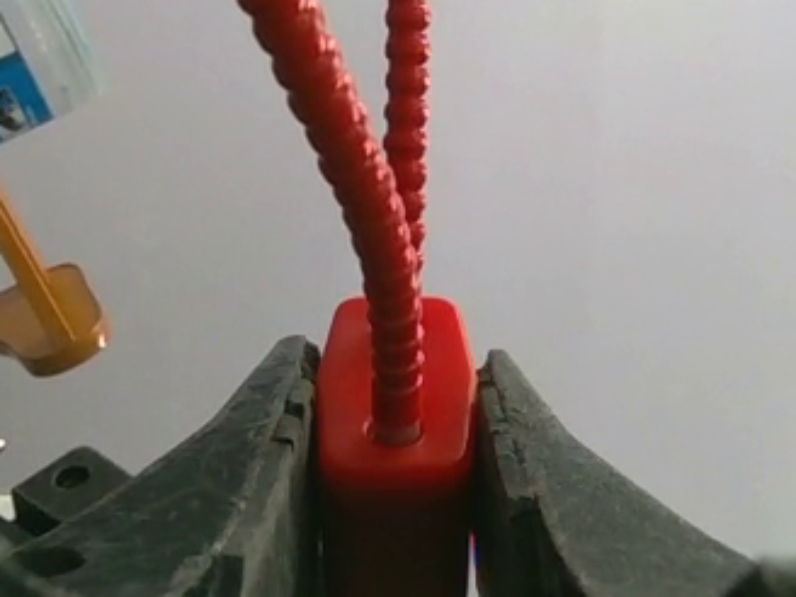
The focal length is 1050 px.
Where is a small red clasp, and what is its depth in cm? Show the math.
Pixel: (391, 489)
Endpoints: (319, 473), (469, 473)
Apparent size = 469 − 319 = 150 px
Real size ≈ 1.6 cm
Distance = focal length × real size ÷ apparent size = 1050 × 1.6 ÷ 150 = 11.2 cm
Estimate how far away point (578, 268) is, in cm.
73.2
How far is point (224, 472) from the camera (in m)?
0.10
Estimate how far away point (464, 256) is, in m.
0.71
